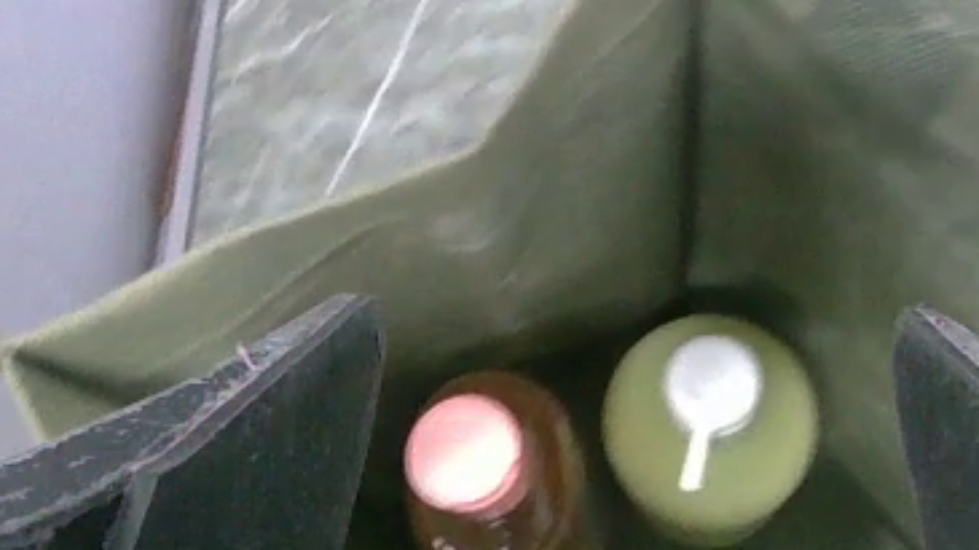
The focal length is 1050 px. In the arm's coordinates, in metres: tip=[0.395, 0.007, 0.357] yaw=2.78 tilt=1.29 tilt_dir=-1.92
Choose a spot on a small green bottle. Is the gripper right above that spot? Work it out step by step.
Small green bottle: at (709, 401)
Where the gripper would land: (674, 530)
Error right in the picture: about 0.012 m
Error up in the picture: about 0.030 m
Picture right, in the arm's axes = (cos(yaw), sin(yaw)) = (cos(2.78), sin(2.78)) = (-0.935, 0.354)
Picture up, in the arm's axes = (-sin(yaw), cos(yaw)) = (-0.354, -0.935)
Move = error right * picture right + error up * picture up = 0.012 * (-0.935, 0.354) + 0.030 * (-0.354, -0.935) = (-0.022, -0.024) m
Goal = tip + move = (0.395, 0.007) + (-0.022, -0.024) = (0.373, -0.017) m
Distance to move = sqrt((-0.022)^2 + (-0.024)^2) = 0.033 m
Lined up (within 0.02 m)? 0.033 >= 0.02, so no
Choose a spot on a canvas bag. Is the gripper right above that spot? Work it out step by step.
Canvas bag: at (787, 124)
Where the gripper would land: (674, 530)
Error right in the picture: about 0.035 m
Error up in the picture: about 0.102 m
Picture right, in the arm's axes = (cos(yaw), sin(yaw)) = (cos(2.78), sin(2.78)) = (-0.935, 0.354)
Picture up, in the arm's axes = (-sin(yaw), cos(yaw)) = (-0.354, -0.935)
Move = error right * picture right + error up * picture up = 0.035 * (-0.935, 0.354) + 0.102 * (-0.354, -0.935) = (-0.069, -0.083) m
Goal = tip + move = (0.395, 0.007) + (-0.069, -0.083) = (0.326, -0.076) m
Distance to move = sqrt((-0.069)^2 + (-0.083)^2) = 0.108 m
Lined up (within 0.02 m)? 0.108 >= 0.02, so no
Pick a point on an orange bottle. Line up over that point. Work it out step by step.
Orange bottle: at (500, 500)
Where the gripper would land: (674, 530)
Error right in the picture: about -0.047 m
Error up in the picture: about -0.004 m
Picture right, in the arm's axes = (cos(yaw), sin(yaw)) = (cos(2.78), sin(2.78)) = (-0.935, 0.354)
Picture up, in the arm's axes = (-sin(yaw), cos(yaw)) = (-0.354, -0.935)
Move = error right * picture right + error up * picture up = -0.047 * (-0.935, 0.354) + (-0.004) * (-0.354, -0.935) = (0.045, -0.013) m
Goal = tip + move = (0.395, 0.007) + (0.045, -0.013) = (0.440, -0.006) m
Distance to move = sqrt(0.045^2 + (-0.013)^2) = 0.047 m
Lined up before the move (within 0.02 m)? 0.047 >= 0.02, so no
